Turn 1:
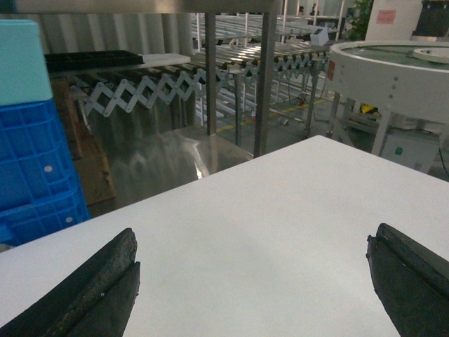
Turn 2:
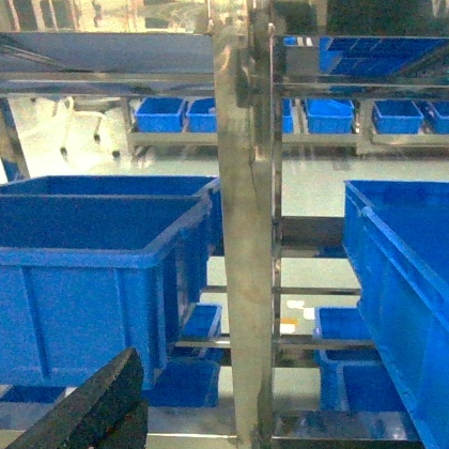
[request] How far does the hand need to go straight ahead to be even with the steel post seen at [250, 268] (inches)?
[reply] 8.7
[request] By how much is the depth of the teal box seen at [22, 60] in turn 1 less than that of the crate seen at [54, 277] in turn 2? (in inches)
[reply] 2.5
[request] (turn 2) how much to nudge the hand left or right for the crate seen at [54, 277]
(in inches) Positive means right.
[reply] -9.8
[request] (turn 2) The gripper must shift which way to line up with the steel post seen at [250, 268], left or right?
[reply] left
